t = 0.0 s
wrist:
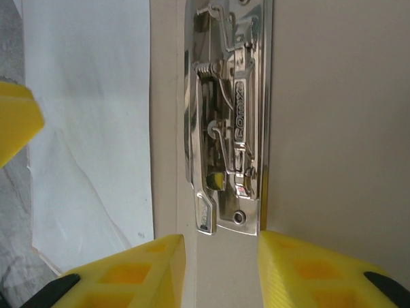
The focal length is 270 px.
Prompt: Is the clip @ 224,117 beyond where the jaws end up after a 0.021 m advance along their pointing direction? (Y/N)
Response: Y.

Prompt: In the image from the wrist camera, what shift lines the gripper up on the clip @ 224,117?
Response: Right: 0.002 m, then up: 0.034 m.

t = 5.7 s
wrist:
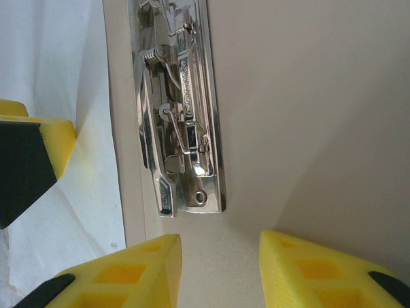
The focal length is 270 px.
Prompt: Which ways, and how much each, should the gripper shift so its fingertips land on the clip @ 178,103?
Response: Left: 0.017 m, then up: 0.041 m, then forward: 0.034 m.

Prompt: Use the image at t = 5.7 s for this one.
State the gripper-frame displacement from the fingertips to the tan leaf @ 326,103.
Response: Right: 0.031 m, then up: 0.050 m, then forward: 0.006 m.

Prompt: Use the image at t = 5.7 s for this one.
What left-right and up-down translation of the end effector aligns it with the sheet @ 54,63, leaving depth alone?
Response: Left: 0.119 m, then up: 0.044 m.

